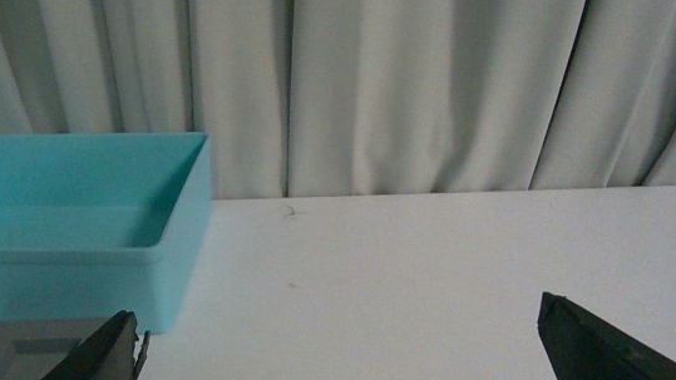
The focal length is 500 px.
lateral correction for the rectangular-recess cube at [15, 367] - left
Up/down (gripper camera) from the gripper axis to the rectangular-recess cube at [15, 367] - down
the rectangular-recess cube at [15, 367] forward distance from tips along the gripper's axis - 0.163 meters
